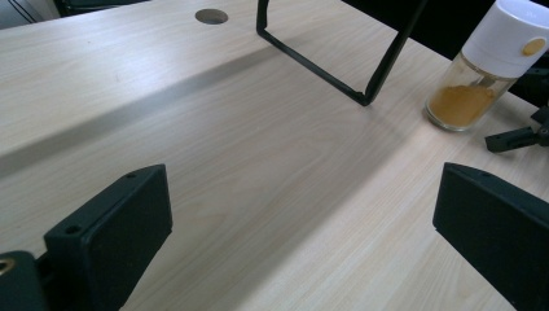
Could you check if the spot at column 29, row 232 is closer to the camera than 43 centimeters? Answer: yes
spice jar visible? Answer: yes
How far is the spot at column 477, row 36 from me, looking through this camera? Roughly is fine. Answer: approx. 26 centimeters
